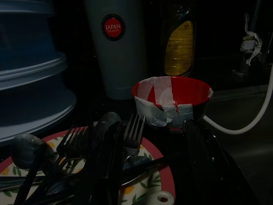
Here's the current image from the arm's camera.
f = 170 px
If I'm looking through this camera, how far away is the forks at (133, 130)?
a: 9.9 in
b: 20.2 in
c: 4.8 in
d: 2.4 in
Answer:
a: 9.9 in
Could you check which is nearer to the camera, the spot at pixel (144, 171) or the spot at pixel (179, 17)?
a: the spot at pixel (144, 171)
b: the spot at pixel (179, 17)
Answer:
a: the spot at pixel (144, 171)
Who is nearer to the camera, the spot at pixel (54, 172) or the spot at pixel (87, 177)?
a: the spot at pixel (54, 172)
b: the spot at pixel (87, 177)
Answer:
b: the spot at pixel (87, 177)
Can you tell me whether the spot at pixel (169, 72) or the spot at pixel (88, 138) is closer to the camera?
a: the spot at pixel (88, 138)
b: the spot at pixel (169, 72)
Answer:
a: the spot at pixel (88, 138)
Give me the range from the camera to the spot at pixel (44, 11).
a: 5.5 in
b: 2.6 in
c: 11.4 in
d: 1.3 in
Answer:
c: 11.4 in
